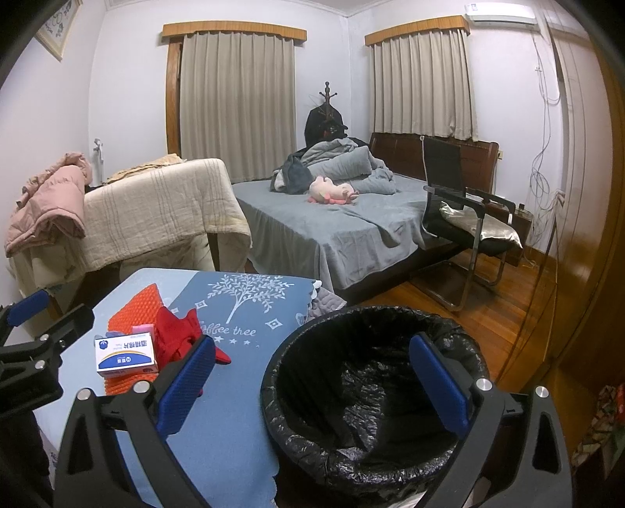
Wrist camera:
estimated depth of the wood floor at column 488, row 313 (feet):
3.7
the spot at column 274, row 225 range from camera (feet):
4.3
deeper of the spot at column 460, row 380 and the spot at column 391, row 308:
spot at column 391, row 308
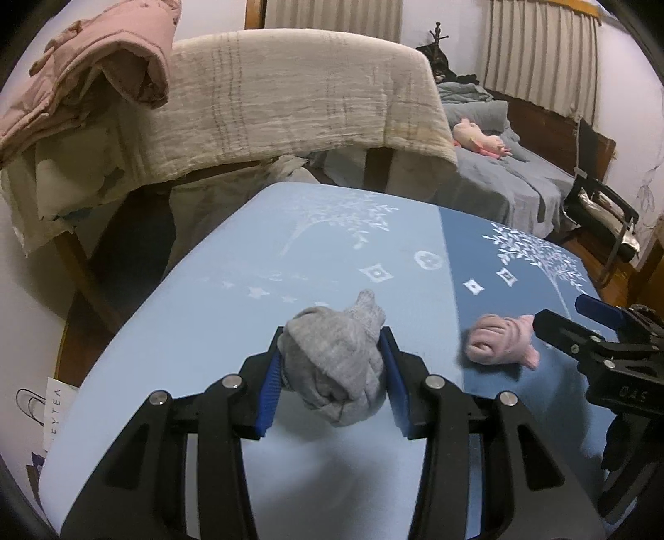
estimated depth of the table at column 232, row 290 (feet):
0.7
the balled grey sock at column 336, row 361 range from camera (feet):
0.3
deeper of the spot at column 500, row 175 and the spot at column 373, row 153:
spot at column 500, row 175
